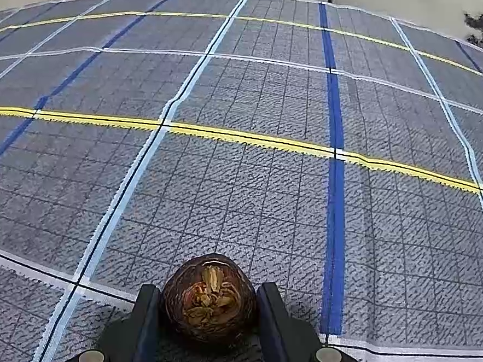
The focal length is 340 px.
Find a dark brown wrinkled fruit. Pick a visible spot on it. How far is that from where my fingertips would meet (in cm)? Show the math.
Where the fingertips would meet: at (208, 300), depth ≈ 12.9 cm
Dark brown wrinkled fruit: at (207, 297), depth ≈ 10.7 cm
Ahead = object depth - fingertip depth = 10.7 - 12.9 = -2.2 cm
Right of the fingertips ≈ -0.1 cm
Down from the fingertips ≈ -0.7 cm
Straight-line distance = √(ahead² + right² + down²) = √((-2.2)² + (-0.1)² + (-0.7)²) = 2.3 cm
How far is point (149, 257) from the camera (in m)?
0.143
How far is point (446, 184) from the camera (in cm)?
16.4
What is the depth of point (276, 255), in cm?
14.1
